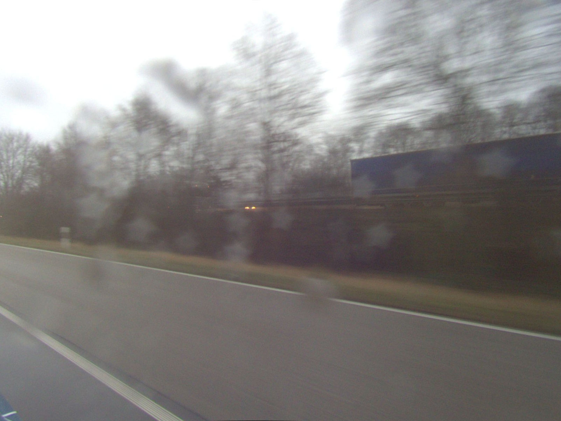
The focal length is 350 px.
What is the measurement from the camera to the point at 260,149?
15601 millimetres

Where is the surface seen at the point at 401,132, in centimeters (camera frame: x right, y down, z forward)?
(381, -239, 1134)

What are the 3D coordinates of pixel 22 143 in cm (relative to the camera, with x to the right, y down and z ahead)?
(-3914, -987, 5072)

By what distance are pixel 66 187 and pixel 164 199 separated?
10.7 meters

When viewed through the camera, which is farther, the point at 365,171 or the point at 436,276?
the point at 365,171

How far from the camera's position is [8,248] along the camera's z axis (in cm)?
1618

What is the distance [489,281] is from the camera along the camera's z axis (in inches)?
353

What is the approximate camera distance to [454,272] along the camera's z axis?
9.04m

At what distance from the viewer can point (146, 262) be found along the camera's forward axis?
1026 centimetres

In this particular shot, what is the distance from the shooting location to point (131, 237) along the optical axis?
18.9 metres

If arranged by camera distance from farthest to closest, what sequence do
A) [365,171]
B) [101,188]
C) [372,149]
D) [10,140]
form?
[10,140] > [365,171] > [101,188] > [372,149]

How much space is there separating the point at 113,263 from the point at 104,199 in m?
13.4

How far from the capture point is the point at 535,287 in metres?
8.50

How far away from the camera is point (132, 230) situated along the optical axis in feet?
58.4

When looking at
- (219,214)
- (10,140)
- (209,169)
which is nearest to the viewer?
(219,214)

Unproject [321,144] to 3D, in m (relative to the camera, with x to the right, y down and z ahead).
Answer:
(1.85, -2.94, 16.18)

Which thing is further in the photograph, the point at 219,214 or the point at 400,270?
the point at 219,214

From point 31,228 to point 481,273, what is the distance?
3136 cm

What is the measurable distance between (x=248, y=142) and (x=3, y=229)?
28838mm

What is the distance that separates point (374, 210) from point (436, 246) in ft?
6.77

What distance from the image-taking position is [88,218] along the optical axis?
842 inches

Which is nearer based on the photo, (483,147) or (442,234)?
(483,147)

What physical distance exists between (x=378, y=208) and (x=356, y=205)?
89 cm
